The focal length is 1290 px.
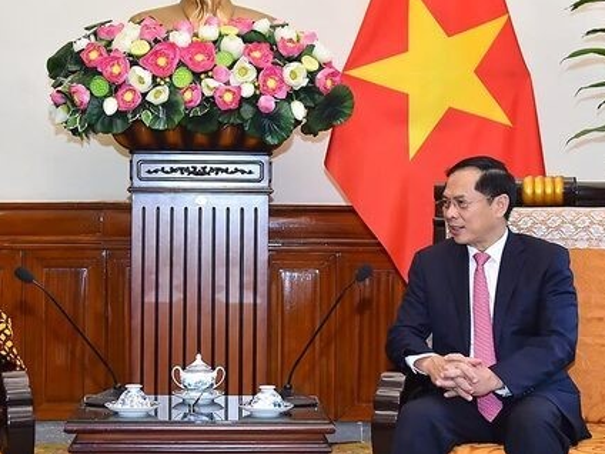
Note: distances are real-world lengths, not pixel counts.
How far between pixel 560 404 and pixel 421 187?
1735mm

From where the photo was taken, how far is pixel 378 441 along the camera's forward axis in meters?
3.06

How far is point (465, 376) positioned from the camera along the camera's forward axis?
311cm

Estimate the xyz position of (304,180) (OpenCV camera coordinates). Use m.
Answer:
(0.01, -0.19, 5.21)

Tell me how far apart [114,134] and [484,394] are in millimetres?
1238

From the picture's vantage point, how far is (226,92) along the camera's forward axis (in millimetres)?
3445

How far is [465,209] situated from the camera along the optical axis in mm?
3297

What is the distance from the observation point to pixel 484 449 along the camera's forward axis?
3.05m

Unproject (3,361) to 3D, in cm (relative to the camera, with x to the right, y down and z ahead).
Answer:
(-73, 33, 312)

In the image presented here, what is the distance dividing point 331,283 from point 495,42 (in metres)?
1.12

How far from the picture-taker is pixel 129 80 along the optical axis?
11.2 feet

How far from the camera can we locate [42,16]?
5067 millimetres

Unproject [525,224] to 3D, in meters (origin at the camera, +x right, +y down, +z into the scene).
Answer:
(0.60, -0.01, 3.52)

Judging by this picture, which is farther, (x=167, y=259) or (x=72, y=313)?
(x=72, y=313)

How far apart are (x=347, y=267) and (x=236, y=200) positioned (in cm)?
139

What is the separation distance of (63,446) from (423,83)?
1.96 m

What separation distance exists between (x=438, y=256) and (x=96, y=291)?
1.99 metres

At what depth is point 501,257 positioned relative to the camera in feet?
10.9

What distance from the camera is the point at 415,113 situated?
4736 millimetres

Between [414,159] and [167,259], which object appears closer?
[167,259]

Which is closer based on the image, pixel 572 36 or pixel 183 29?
pixel 183 29
